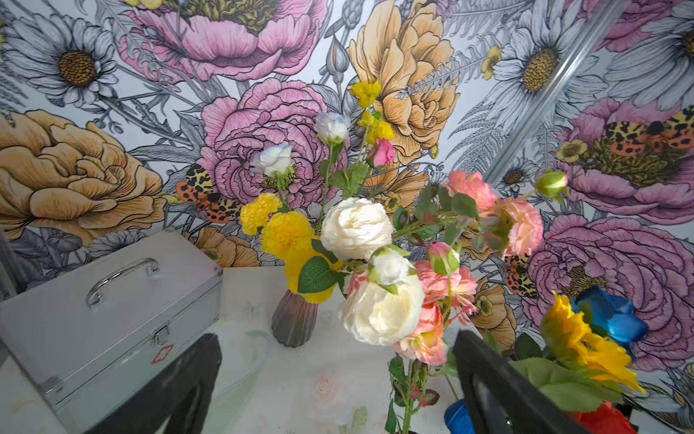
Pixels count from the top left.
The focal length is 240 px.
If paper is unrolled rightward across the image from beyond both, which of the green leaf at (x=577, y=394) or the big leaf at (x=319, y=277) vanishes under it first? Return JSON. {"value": "the big leaf"}
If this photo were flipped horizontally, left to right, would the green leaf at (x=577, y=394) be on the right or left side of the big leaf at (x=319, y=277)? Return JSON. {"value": "left"}
